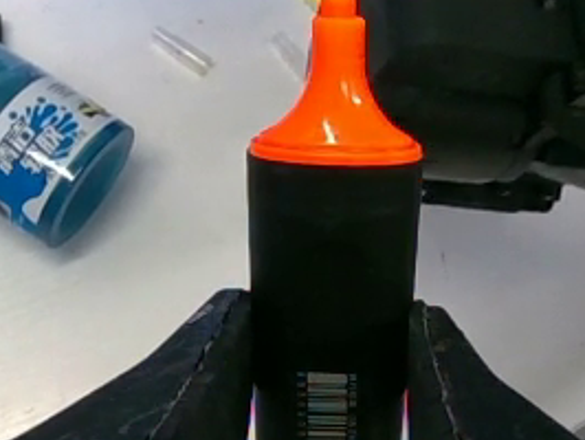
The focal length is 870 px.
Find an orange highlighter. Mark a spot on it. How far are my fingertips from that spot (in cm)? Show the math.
Where the fingertips would meet: at (329, 318), depth ≈ 14.9 cm
Orange highlighter: at (333, 170), depth ≈ 12.8 cm
Ahead = object depth − fingertip depth = 12.8 − 14.9 = -2.1 cm
Right of the fingertips ≈ 0.1 cm
Down from the fingertips ≈ -2.4 cm
Total distance = √(ahead² + right² + down²) = √((-2.1)² + 0.1² + (-2.4)²) = 3.2 cm
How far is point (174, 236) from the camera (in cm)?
41.7
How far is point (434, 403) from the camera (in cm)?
9.9
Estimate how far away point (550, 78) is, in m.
0.208
